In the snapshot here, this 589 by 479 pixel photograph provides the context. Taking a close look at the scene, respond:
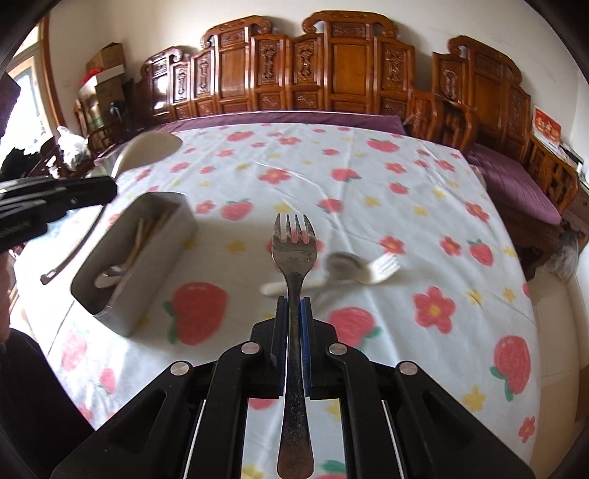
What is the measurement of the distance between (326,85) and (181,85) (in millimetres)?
1047

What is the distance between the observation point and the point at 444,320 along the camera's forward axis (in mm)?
197

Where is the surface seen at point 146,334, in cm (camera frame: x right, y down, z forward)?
(-16.8, 9.8, 20.8)

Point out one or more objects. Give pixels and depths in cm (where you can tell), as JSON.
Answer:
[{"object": "white plastic fork", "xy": [381, 271], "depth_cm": 23.3}, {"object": "purple-cushioned bench", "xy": [515, 177]}, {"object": "metal fork", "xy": [292, 251], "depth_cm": 14.2}]

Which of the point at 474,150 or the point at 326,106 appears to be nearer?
the point at 474,150

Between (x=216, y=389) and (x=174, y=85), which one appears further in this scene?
(x=174, y=85)

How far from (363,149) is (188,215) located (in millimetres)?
393

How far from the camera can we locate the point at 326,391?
0.07 metres

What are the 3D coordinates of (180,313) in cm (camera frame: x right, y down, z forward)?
(-12.8, 7.3, 22.6)

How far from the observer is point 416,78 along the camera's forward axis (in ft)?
2.67

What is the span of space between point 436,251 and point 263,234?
23.5cm

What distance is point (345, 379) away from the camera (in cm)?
6.4

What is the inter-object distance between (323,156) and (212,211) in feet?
0.83

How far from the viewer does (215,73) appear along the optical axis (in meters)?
1.08

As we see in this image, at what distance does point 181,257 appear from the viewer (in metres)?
0.28

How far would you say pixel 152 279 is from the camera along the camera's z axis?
0.23 meters

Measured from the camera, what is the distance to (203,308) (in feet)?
0.75

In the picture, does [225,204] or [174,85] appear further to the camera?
[174,85]
